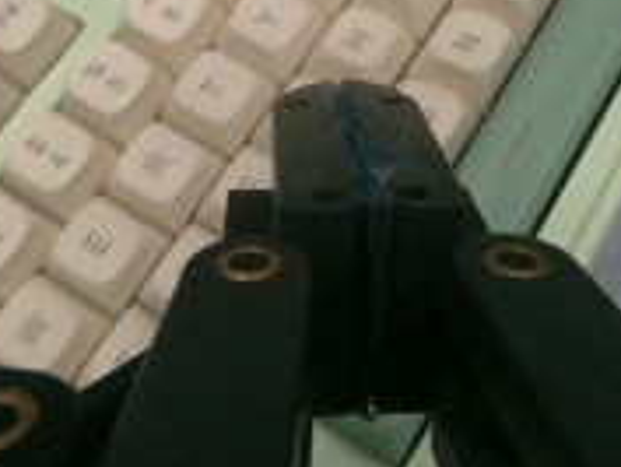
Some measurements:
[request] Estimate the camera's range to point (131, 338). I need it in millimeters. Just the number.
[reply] 133
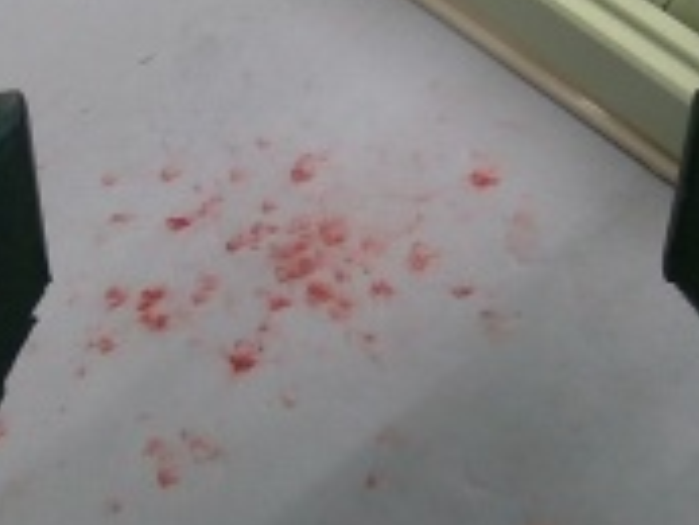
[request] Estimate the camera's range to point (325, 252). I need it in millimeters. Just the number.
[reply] 150
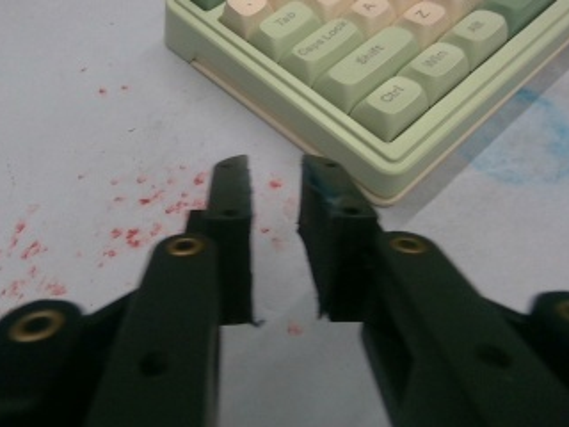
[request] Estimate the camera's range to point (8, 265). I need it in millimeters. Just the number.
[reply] 147
